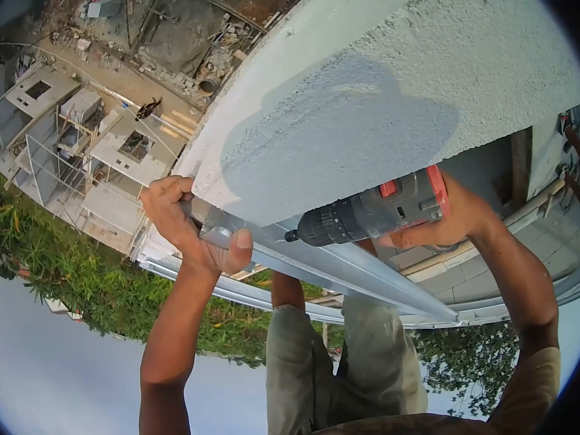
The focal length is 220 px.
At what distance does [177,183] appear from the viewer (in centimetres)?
17.8

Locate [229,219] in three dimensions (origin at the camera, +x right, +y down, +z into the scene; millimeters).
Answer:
(-66, 3, 236)

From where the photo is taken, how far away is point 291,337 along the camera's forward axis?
21.23 inches

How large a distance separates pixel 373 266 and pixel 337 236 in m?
0.26

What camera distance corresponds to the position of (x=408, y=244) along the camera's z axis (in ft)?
0.58

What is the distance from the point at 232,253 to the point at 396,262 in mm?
1917

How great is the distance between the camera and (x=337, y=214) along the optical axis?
19.1 cm

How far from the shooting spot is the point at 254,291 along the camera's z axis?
3.649 ft

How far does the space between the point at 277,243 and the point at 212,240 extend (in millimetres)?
93

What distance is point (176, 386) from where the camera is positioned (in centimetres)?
23.0

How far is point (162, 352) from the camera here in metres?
0.22

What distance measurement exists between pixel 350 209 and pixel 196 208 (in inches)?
6.00

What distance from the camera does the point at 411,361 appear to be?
322 millimetres

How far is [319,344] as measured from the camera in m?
0.51

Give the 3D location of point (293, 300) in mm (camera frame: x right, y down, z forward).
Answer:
(15, 256, 652)

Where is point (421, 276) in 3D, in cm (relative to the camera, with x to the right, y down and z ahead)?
(95.1, 42.3, 136.4)
